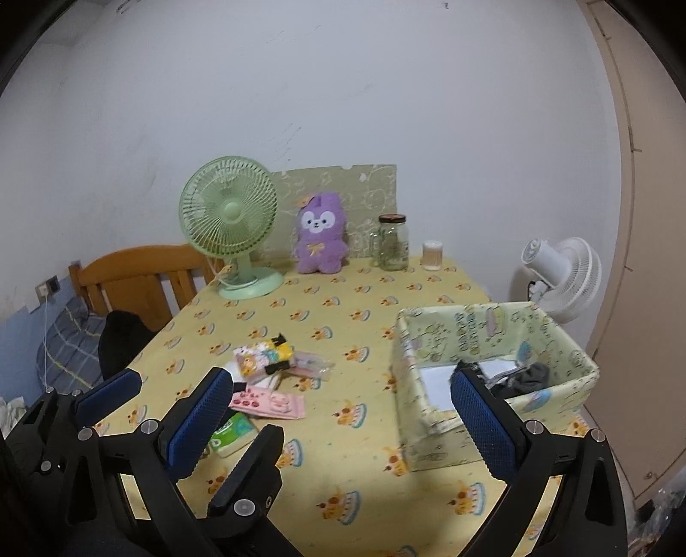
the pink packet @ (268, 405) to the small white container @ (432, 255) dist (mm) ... 549
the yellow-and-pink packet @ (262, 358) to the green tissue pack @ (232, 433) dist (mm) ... 103
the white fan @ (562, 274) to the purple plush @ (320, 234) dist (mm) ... 718
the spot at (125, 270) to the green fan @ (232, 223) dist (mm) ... 717
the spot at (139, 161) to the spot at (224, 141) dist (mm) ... 366
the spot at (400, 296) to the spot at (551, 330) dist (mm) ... 333
